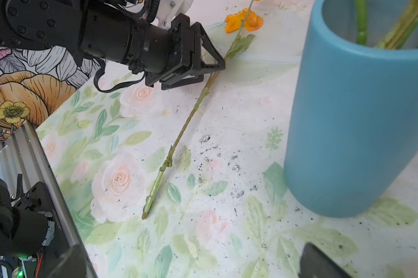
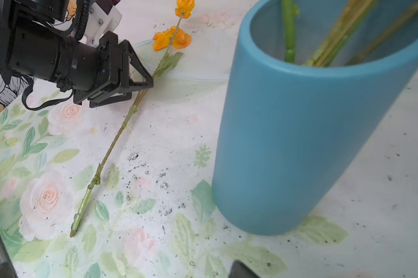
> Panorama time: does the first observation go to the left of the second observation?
yes
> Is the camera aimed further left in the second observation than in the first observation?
no
